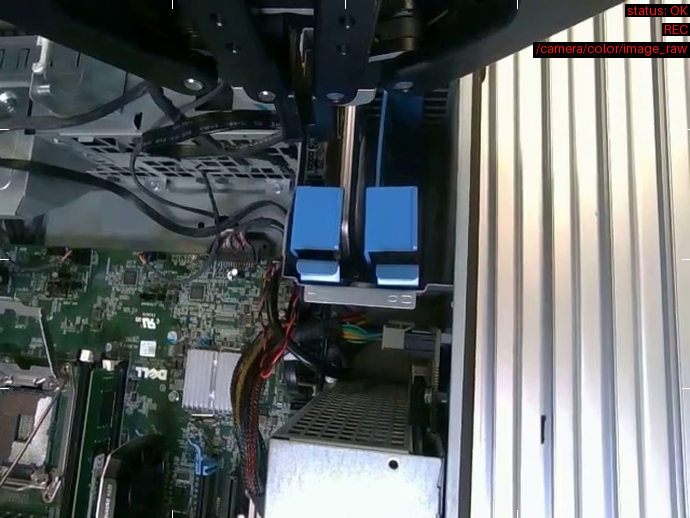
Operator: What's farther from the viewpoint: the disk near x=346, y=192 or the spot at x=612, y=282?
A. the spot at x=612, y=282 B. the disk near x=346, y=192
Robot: A.
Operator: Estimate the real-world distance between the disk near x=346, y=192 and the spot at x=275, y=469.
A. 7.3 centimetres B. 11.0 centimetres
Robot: B.
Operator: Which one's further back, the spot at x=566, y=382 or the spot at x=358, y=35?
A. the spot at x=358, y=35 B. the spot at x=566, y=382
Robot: B.
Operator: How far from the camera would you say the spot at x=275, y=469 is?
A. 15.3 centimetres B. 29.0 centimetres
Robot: A.
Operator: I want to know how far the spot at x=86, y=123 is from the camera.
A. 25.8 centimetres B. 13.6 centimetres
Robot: A.
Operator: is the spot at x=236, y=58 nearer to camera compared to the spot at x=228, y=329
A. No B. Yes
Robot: B.
